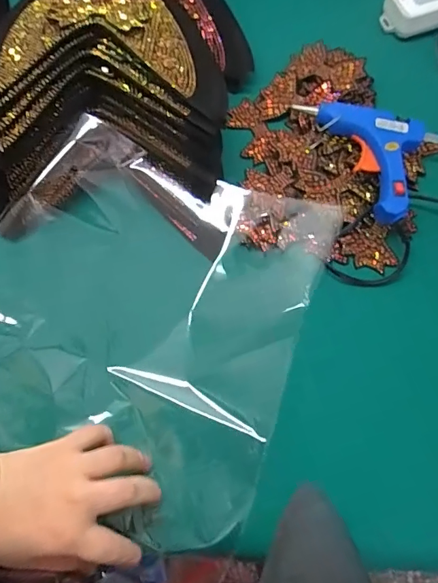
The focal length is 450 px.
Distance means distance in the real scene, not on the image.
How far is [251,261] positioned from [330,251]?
2.91 inches

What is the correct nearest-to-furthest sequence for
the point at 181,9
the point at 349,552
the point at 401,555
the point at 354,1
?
the point at 349,552, the point at 401,555, the point at 181,9, the point at 354,1

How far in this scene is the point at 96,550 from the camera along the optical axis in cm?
31.3

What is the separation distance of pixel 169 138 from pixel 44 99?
111mm

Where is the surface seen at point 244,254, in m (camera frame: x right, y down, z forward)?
(0.024, -0.035, 0.431)

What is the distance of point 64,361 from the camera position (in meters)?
0.397

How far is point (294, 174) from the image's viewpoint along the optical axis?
0.432m

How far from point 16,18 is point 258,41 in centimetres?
37.4

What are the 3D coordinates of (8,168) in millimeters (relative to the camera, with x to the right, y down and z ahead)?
(-192, -113, 414)

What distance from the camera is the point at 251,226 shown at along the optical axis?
428 mm

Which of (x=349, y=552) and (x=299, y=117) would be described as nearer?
(x=349, y=552)

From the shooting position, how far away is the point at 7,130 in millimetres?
382

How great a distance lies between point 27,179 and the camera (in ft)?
1.364

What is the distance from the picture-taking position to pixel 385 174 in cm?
41.5

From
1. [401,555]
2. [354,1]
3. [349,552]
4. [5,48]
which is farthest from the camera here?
[354,1]

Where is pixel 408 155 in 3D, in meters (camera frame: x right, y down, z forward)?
(0.188, -0.135, 0.451)

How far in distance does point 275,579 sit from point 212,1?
2.192 feet

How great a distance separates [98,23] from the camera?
396 millimetres

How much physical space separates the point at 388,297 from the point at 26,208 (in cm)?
34.3

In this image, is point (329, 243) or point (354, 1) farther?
point (354, 1)

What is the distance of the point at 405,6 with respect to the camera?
0.488 metres

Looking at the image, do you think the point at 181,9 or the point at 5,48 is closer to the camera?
the point at 5,48

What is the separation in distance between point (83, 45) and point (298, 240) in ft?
0.840
